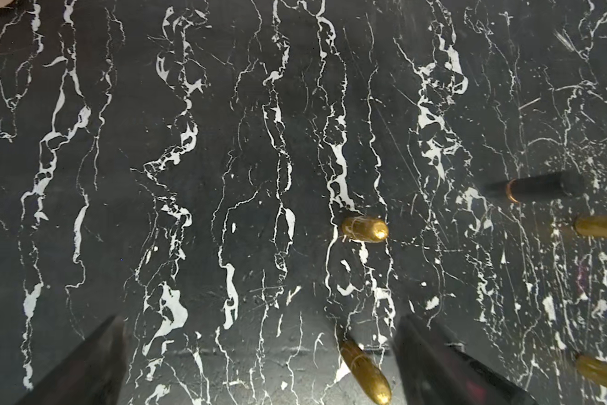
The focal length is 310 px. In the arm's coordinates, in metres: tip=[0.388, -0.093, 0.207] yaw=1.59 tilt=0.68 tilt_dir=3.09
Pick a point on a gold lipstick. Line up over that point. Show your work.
Gold lipstick: at (365, 370)
Where the gripper would land: (252, 263)
Gap right in the image ≈ 0.083 m
Gap up in the image ≈ -0.067 m
Image right, in the arm's axes = (cos(yaw), sin(yaw)) = (cos(1.59), sin(1.59)) = (-0.019, 1.000)
Image up, in the arm's axes = (-sin(yaw), cos(yaw)) = (-1.000, -0.019)
Move = gap right × image right + gap up × image up = 0.083 × (-0.019, 1.000) + (-0.067) × (-1.000, -0.019) = (0.065, 0.084) m
New position = tip + move = (0.388, -0.093) + (0.065, 0.084) = (0.453, -0.009) m
Distance to move = √(0.065² + 0.084²) = 0.106 m
Already lined up (within 0.02 m)? 0.106 ≥ 0.02, so no
